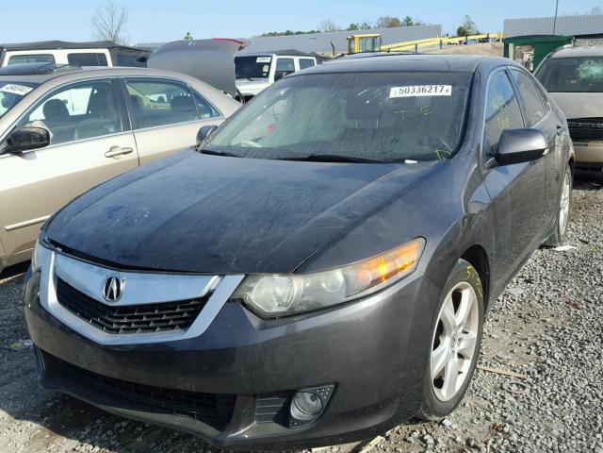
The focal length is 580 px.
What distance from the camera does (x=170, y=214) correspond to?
248cm

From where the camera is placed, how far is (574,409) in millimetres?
2668

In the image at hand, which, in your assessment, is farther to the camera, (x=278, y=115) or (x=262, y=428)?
(x=278, y=115)

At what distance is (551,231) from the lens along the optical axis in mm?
4477

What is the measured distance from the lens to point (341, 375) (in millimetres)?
2016

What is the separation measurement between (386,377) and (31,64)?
478cm

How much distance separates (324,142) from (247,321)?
1.52m

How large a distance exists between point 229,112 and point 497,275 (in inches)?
147

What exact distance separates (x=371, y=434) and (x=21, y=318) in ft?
8.77

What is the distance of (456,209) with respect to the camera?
252cm

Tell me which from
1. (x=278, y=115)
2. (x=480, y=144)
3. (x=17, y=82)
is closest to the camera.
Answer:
(x=480, y=144)

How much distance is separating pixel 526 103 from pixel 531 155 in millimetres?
1265

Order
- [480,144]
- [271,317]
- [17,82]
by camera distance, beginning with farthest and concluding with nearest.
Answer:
[17,82]
[480,144]
[271,317]

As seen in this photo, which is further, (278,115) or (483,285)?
(278,115)

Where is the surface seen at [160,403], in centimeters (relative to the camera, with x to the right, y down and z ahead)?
(-54, 68, 221)

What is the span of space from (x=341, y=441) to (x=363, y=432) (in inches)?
3.4

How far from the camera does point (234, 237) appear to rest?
2225 mm

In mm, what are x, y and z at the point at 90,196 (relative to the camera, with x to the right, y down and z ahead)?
(-1075, -151, 2945)

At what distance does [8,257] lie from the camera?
4238 mm

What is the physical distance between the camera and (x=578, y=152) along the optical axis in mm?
6781

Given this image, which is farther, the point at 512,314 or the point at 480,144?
the point at 512,314

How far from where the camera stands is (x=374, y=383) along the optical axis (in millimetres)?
2059

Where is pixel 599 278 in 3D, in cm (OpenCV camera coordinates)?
(220, 39, 425)
